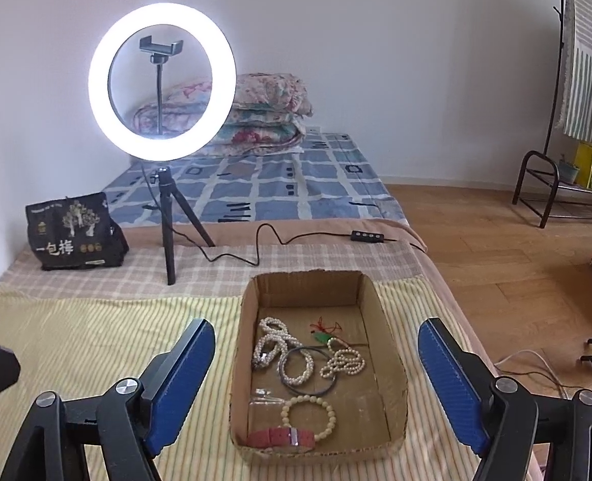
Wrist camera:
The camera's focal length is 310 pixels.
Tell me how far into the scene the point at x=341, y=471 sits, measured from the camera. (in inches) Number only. 10.1
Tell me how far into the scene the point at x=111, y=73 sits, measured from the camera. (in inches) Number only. 15.8
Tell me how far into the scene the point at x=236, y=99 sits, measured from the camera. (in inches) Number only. 43.2
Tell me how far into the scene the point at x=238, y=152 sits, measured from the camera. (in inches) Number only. 48.7
